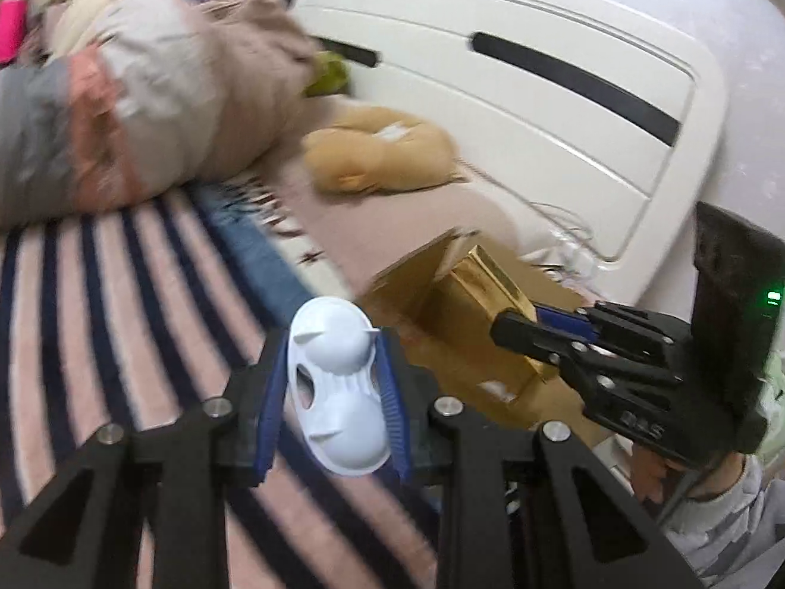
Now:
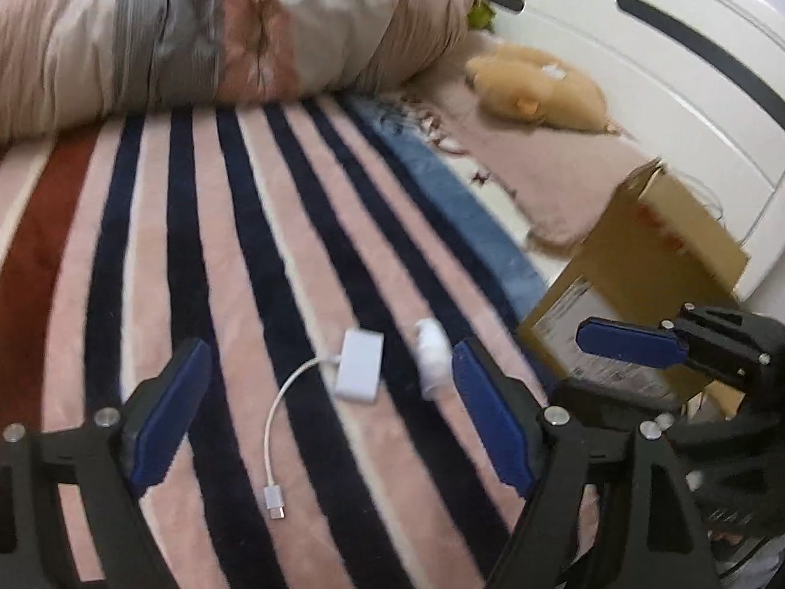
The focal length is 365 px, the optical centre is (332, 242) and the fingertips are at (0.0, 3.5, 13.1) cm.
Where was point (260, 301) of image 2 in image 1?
[108, 399]
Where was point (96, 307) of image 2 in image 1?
out of view
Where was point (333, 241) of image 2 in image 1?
[163, 342]
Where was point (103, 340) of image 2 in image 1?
[4, 437]
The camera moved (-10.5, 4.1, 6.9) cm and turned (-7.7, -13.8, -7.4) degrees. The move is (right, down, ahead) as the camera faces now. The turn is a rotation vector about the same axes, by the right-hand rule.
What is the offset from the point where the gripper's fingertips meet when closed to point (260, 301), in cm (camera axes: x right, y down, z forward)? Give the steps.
Match in image 1: (108, 399)
Lens distortion: too large to triangulate
Estimated depth ~ 27.6 cm
Right of the camera ~ -5.6 cm
Down from the camera ~ 4.5 cm
Offset = (right, down, depth) - fingertips = (-5.6, 4.5, 27.6) - (0.0, 3.5, 13.1) = (-5.6, 1.0, 14.5) cm
Is that point where the fingertips would close? no
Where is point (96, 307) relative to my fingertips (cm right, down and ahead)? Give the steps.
Match in image 1: out of view, so can't triangulate
Estimated depth ~ 23.8 cm
Right of the camera ~ -18.4 cm
Down from the camera ~ 5.0 cm
Offset = (right, down, depth) - fingertips = (-18.4, 5.0, 23.8) - (0.0, 3.5, 13.1) = (-18.4, 1.5, 10.7) cm
Is that point where the fingertips would close? no
